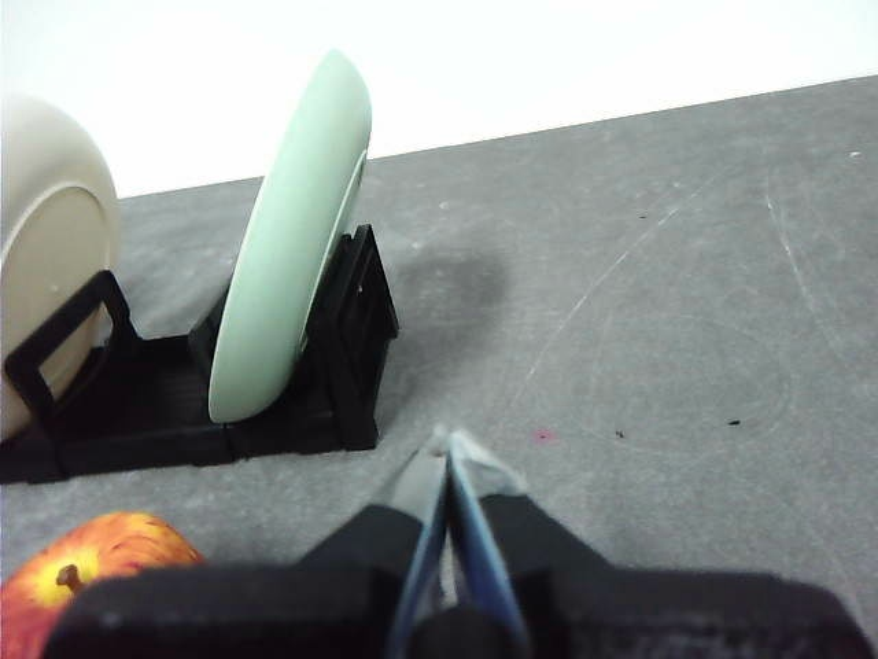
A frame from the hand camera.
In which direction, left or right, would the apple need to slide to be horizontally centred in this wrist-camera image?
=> right
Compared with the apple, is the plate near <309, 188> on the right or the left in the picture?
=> right
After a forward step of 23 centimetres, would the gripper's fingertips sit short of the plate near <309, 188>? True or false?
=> false
